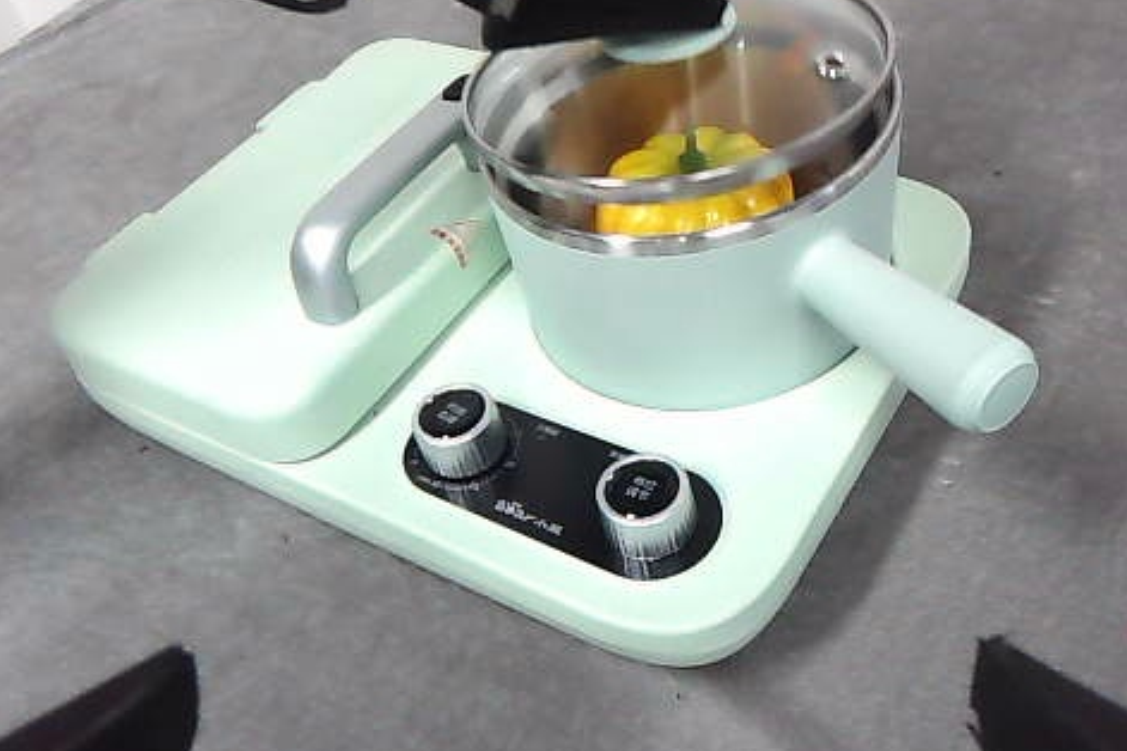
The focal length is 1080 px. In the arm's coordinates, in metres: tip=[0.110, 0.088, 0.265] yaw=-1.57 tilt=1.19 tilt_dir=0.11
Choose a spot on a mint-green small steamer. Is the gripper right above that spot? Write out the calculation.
Mint-green small steamer: pixel (699, 302)
Going straight down, the gripper lands: below the image
Offset right in the image ~ 0.008 m
Offset up in the image ~ 0.231 m
Image right, in the arm's axes = (cos(yaw), sin(yaw)) = (cos(-1.57), sin(-1.57)) = (0.001, -1.000)
Image up, in the arm's axes = (-sin(yaw), cos(yaw)) = (1.000, 0.001)
Move = offset right * image right + offset up * image up = 0.008 * (0.001, -1.000) + 0.231 * (1.000, 0.001) = (0.231, -0.008) m
Goal = tip + move = (0.110, 0.088) + (0.231, -0.008) = (0.341, 0.080) m
Length of the move = sqrt(0.231**2 + (-0.008)**2) = 0.231 m
Lined up (within 0.02 m)? 0.231 >= 0.02, so no
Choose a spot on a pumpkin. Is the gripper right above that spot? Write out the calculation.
Pumpkin: pixel (699, 211)
Going straight down, the gripper lands: below the image
Offset right in the image ~ 0.014 m
Offset up in the image ~ 0.240 m
Image right, in the arm's axes = (cos(yaw), sin(yaw)) = (cos(-1.57), sin(-1.57)) = (0.001, -1.000)
Image up, in the arm's axes = (-sin(yaw), cos(yaw)) = (1.000, 0.001)
Move = offset right * image right + offset up * image up = 0.014 * (0.001, -1.000) + 0.240 * (1.000, 0.001) = (0.240, -0.014) m
Goal = tip + move = (0.110, 0.088) + (0.240, -0.014) = (0.350, 0.074) m
Length of the move = sqrt(0.240**2 + (-0.014)**2) = 0.240 m
Lined up (within 0.02 m)? 0.240 >= 0.02, so no
